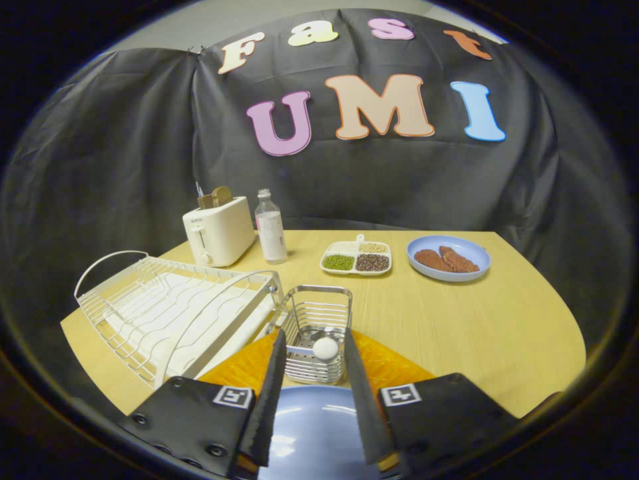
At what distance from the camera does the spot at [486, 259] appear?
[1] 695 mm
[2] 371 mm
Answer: 2
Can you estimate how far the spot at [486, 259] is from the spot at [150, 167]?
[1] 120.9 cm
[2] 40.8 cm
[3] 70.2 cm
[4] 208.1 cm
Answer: 1
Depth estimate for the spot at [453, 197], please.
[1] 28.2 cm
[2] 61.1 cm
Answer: 2
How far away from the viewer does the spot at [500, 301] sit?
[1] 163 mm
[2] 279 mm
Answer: 2
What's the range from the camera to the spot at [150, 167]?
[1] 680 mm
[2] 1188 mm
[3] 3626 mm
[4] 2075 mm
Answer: 1
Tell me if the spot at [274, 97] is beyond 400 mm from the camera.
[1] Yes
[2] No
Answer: 1
